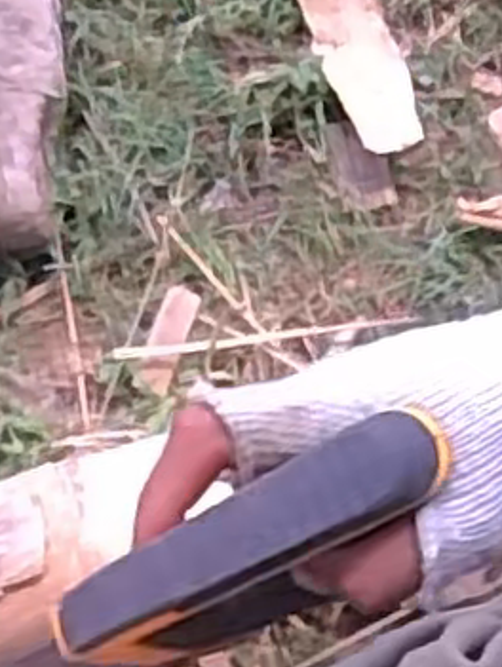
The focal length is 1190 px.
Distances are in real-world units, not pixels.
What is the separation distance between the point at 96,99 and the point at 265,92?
0.112m

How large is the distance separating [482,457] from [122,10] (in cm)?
53.3

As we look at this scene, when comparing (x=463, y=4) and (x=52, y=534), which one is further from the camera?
(x=463, y=4)

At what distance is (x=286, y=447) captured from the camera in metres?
0.367

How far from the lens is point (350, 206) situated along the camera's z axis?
786 millimetres

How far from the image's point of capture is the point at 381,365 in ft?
1.839

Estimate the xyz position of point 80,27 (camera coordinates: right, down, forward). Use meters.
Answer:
(-0.115, -0.204, 0.786)

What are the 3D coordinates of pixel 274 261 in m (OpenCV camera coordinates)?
(0.016, -0.048, 0.782)

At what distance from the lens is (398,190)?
2.596ft

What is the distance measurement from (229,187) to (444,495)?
462mm

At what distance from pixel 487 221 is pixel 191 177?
7.70 inches

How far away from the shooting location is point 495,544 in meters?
0.353

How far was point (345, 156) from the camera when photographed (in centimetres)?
79.0

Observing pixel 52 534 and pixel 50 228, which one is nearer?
pixel 52 534

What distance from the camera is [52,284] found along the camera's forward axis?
2.521 ft

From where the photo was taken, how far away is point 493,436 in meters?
0.355

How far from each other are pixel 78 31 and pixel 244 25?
0.110m

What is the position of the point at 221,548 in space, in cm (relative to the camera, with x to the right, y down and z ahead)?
(-0.8, 5.9, 35.1)

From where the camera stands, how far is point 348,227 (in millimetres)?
784

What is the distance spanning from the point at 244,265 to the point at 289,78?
130mm

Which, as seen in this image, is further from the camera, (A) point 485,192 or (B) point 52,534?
(A) point 485,192
